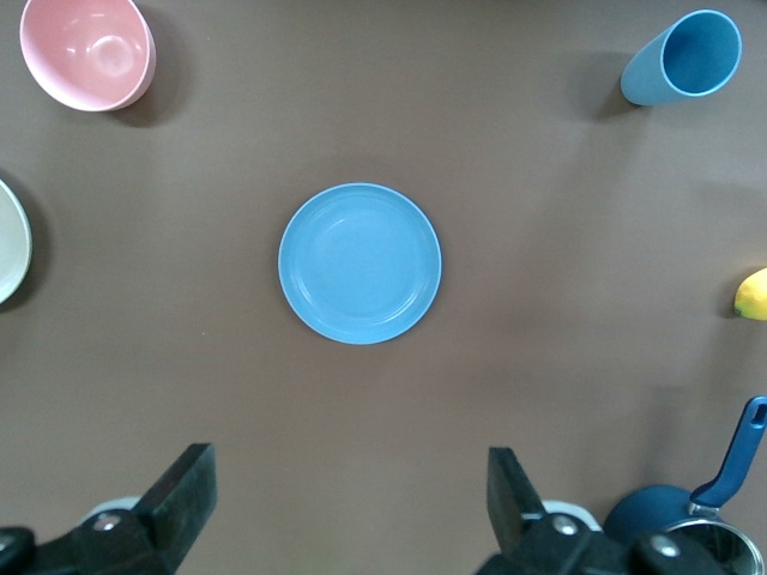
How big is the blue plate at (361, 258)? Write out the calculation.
True size ≈ 20.1 cm
Edge pixels: (278, 263), (440, 263)
Size in the image = 440 − 278 = 162 px
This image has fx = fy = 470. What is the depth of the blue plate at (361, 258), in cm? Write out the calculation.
Distance = focal length × true size ÷ size in the image = 470 × 20.1 ÷ 162 = 58.3 cm
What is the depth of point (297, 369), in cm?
61.6
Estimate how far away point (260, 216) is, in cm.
57.9
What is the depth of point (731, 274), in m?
0.595
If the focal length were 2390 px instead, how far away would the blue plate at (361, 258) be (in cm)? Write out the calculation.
Distance = focal length × true size ÷ size in the image = 2390 × 20.1 ÷ 162 = 296.5 cm
